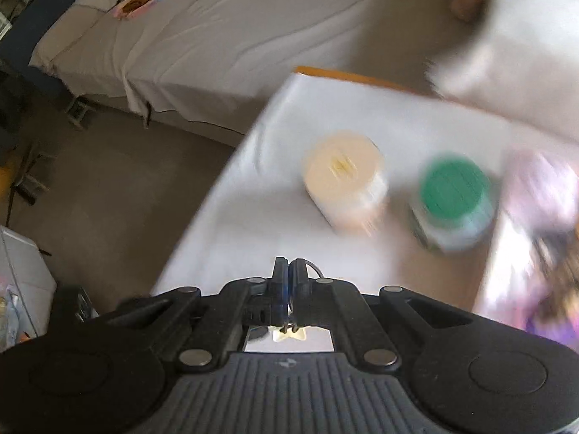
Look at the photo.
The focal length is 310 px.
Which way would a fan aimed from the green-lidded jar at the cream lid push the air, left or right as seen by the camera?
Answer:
left
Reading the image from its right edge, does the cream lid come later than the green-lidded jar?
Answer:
yes
